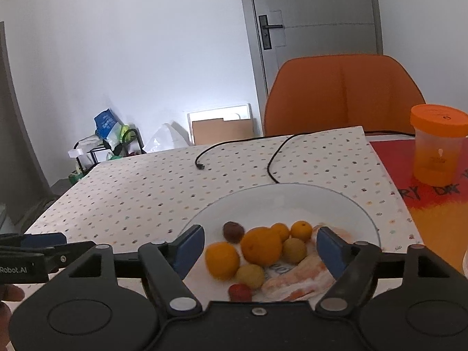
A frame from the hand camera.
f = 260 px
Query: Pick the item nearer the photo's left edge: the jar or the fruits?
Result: the fruits
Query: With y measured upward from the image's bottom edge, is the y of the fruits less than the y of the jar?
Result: yes
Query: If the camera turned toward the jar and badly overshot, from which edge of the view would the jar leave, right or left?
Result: left
